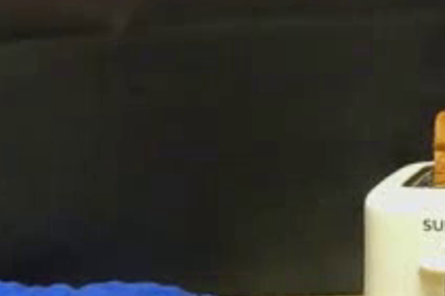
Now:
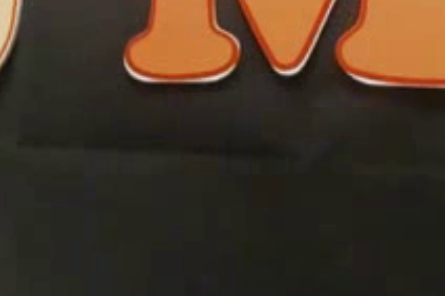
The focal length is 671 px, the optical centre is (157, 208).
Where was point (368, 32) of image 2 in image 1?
out of view
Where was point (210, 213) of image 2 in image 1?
[42, 97]
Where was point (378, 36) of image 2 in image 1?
out of view
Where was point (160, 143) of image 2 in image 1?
out of view
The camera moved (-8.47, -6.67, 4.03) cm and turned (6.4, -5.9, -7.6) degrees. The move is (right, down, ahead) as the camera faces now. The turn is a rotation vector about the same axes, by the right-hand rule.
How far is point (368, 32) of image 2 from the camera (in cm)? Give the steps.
In image 1: out of view, so can't triangulate
Estimated depth ≈ 54.8 cm
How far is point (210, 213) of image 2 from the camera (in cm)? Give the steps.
In image 1: (42, 97)
Lens distortion: too large to triangulate
Estimated depth ≈ 64.2 cm
